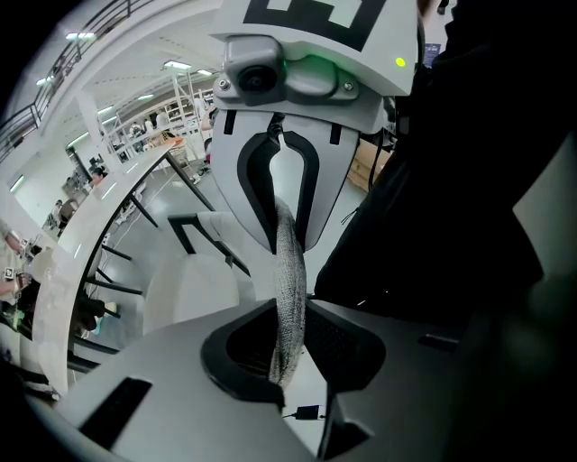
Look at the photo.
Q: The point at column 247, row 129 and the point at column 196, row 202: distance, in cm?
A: 166.8 cm
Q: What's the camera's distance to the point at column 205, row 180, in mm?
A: 1557 mm
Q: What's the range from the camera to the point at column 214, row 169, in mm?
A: 80 mm
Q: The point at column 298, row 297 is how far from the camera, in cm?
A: 9.4 cm
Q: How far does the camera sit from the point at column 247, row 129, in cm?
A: 6.8 cm
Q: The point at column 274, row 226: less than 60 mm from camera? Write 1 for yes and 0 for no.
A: 0
